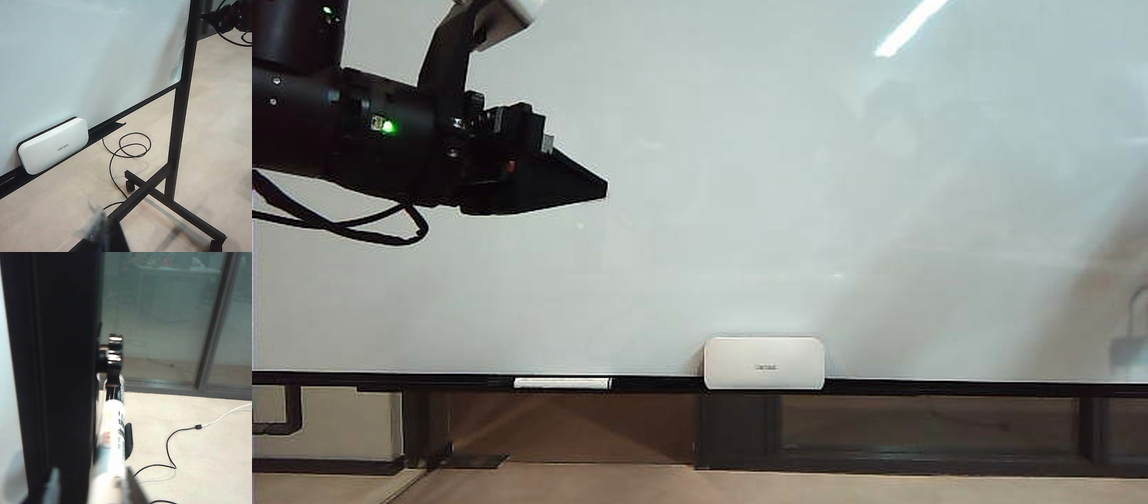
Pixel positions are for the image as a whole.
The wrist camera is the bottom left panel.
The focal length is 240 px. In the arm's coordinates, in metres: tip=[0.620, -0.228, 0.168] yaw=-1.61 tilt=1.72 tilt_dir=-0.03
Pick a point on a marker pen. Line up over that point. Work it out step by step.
Marker pen: pixel (109, 430)
Spot straight below the gripper: (90, 485)
Gap right in the image ≈ 0.007 m
Gap up in the image ≈ 0.027 m
Image right, in the arm's axes = (cos(yaw), sin(yaw)) = (cos(-1.61), sin(-1.61)) = (-0.039, -0.999)
Image up, in the arm's axes = (-sin(yaw), cos(yaw)) = (0.999, -0.039)
Move = gap right × image right + gap up × image up = 0.007 × (-0.039, -0.999) + 0.027 × (0.999, -0.039) = (0.027, -0.008) m
New position = tip + move = (0.620, -0.228) + (0.027, -0.008) = (0.647, -0.236) m
Distance to move = √(0.027² + (-0.008)²) = 0.028 m
Already lined up (within 0.02 m)? 0.028 ≥ 0.02, so no
